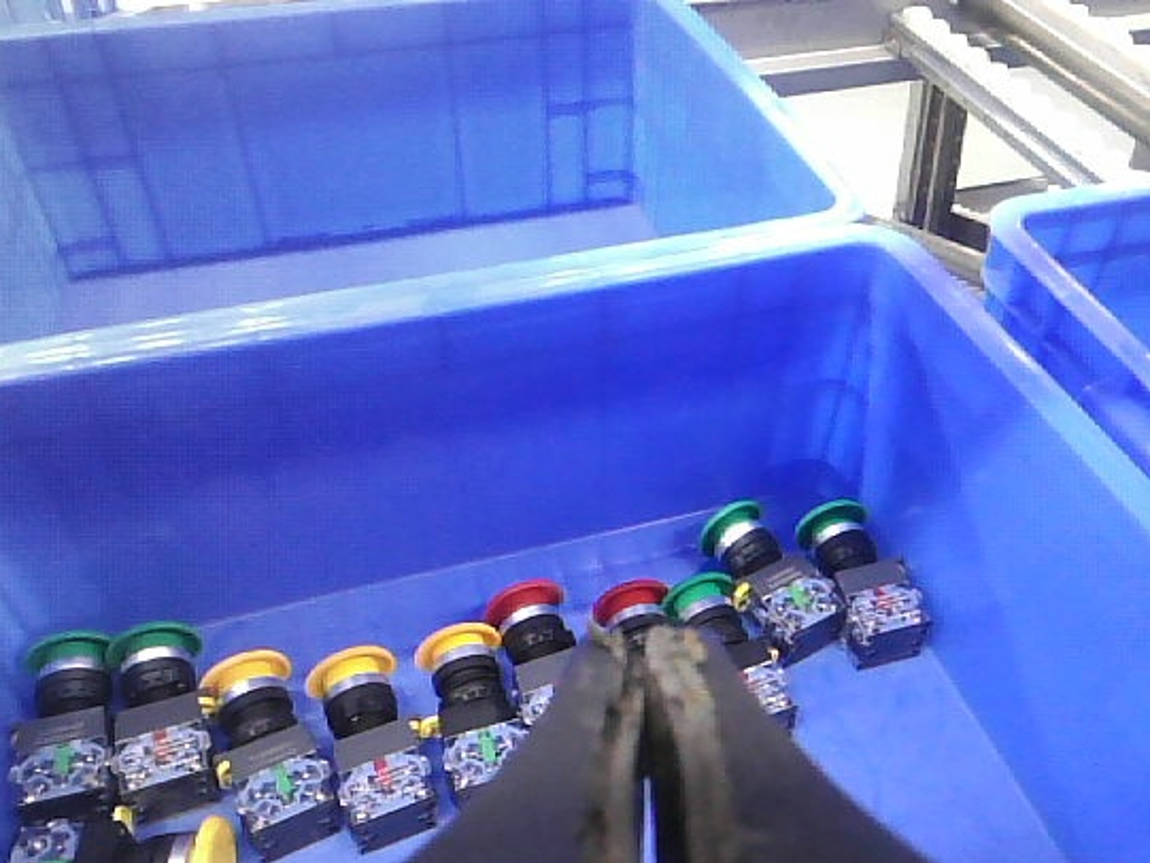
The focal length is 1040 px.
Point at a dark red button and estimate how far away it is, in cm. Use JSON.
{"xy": [528, 594], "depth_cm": 47.5}
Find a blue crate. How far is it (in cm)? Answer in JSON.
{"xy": [311, 487], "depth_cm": 45.9}
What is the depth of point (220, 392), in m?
0.411
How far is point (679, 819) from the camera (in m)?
0.087
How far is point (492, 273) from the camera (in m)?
0.439
